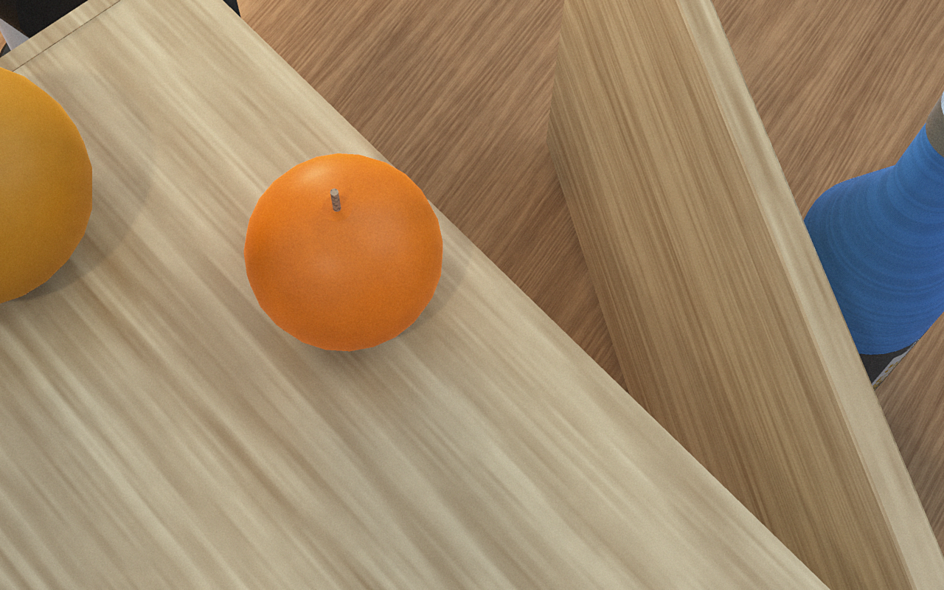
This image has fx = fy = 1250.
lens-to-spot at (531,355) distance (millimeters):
434
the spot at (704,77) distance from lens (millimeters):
487
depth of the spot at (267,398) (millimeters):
426
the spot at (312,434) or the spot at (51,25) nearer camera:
spot at (312,434)
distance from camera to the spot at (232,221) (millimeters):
454
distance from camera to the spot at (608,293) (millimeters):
732
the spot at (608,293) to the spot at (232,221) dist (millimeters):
325
